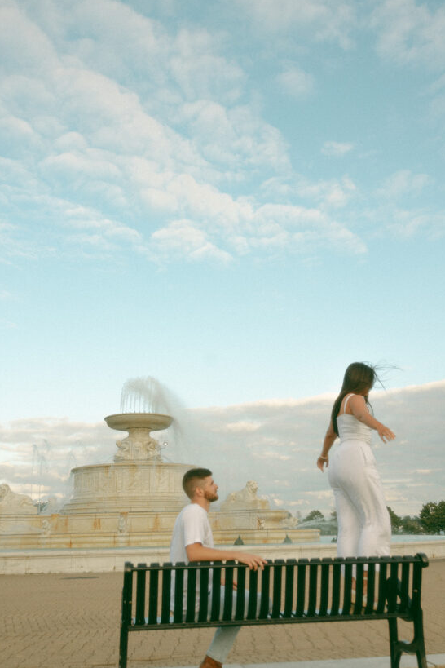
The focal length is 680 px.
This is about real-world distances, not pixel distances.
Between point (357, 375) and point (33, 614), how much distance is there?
21.8ft

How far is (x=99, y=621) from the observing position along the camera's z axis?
8.73 m

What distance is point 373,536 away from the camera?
16.4 feet

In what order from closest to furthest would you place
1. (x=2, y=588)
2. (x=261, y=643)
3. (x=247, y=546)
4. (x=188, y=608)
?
(x=188, y=608), (x=261, y=643), (x=2, y=588), (x=247, y=546)

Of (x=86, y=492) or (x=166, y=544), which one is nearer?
(x=166, y=544)

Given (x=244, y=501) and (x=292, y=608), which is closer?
(x=292, y=608)

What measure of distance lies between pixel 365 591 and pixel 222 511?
76.0ft

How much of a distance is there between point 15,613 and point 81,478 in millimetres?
20341

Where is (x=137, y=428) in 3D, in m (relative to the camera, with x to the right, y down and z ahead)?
(-3.94, 4.41, 31.69)

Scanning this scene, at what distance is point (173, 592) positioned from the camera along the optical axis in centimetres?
458

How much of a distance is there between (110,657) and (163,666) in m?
0.63

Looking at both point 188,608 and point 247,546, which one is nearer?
point 188,608

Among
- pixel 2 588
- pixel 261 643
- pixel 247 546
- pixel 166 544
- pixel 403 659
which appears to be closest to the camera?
pixel 403 659

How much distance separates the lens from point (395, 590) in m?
4.76

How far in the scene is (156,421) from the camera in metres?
31.7

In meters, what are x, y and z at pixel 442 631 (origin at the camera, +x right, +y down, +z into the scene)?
(2.39, 3.24, 7.52)

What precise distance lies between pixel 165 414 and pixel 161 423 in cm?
57

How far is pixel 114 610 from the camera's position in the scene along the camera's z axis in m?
9.80

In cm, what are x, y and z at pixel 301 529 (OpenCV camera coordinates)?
(288, 711, 2494)

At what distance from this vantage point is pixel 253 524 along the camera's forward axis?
2619 centimetres

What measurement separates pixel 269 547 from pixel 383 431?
1332 cm

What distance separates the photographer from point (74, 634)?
302 inches

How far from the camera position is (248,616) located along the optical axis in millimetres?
4548
